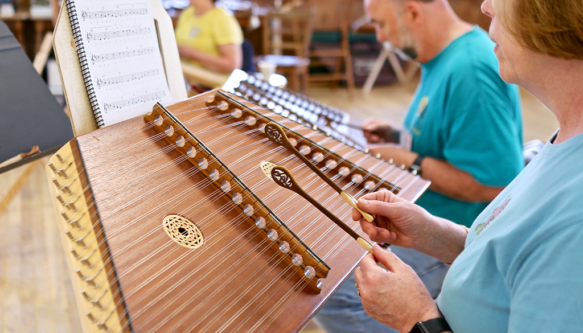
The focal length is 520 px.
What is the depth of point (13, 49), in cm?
126.2
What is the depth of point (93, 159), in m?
0.96
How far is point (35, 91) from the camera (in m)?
1.26
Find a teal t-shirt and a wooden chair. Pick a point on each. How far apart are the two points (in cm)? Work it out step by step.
Teal t-shirt: at (467, 121), depth ≈ 151.0 cm
Wooden chair: at (289, 44), depth ≈ 486.1 cm
Difference in the image plane ≈ 114.9 cm
Depth difference = 486.1 − 151.0 = 335.1 cm
Distance = √(difference in the image plane² + depth difference²) = √(114.9² + 335.1²) = 354.3 cm
